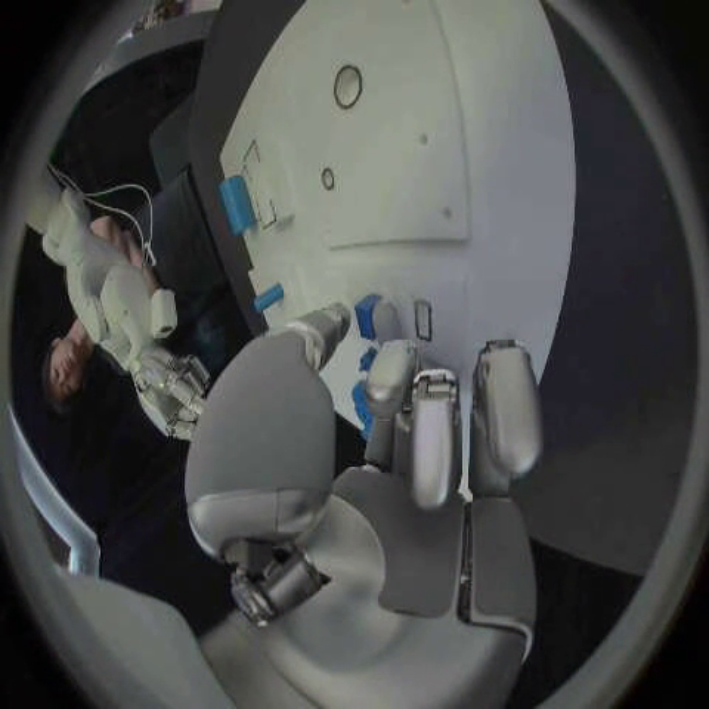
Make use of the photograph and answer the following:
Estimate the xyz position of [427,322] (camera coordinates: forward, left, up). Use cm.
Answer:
(12.4, -4.6, 1.7)

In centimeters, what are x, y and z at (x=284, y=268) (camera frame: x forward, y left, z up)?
(23.0, 9.0, 8.7)

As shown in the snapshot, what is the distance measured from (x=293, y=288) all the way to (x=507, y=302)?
22.1cm

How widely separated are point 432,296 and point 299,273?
15.4cm

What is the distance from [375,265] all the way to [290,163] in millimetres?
112

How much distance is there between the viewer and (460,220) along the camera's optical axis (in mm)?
80

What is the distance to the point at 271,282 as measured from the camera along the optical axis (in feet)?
0.900

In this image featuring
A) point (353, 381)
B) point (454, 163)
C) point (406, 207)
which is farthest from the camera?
point (353, 381)

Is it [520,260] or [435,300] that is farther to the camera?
[435,300]

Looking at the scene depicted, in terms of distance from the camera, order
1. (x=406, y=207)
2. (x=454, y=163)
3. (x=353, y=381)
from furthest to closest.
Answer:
(x=353, y=381)
(x=406, y=207)
(x=454, y=163)

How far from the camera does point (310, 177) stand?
12.9cm

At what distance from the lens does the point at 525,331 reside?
85mm

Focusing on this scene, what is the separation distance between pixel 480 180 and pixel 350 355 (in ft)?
0.595

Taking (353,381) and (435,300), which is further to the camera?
(353,381)

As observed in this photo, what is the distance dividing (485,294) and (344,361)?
0.572ft

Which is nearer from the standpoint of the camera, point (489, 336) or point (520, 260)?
point (520, 260)

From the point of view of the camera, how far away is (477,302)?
0.322 ft

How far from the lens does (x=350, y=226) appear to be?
12.7 centimetres

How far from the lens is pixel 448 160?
70mm

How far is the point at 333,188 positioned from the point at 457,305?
0.103 meters

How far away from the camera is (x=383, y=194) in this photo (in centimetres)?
10.0

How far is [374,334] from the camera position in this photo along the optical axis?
0.140 meters

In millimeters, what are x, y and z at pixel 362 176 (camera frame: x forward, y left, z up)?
(102, -4, 86)
